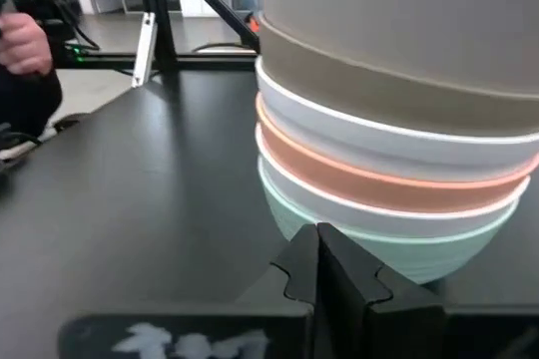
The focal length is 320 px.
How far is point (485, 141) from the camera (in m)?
0.111
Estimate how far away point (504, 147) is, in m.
0.113
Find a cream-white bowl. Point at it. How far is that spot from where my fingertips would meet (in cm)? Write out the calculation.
Where the fingertips would meet: at (316, 234), depth ~ 10.9 cm
Cream-white bowl: at (383, 149), depth ~ 11.6 cm
Forward = object depth - fingertip depth = 11.6 - 10.9 = 0.7 cm
Right of the fingertips ~ 2.5 cm
Down from the fingertips ~ -3.0 cm
Total distance = sqrt(forward**2 + right**2 + down**2) = sqrt(0.7**2 + 2.5**2 + (-3.0)**2) = 4.0 cm
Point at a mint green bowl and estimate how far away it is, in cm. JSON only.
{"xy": [425, 258], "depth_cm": 14.6}
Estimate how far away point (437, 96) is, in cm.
10.2
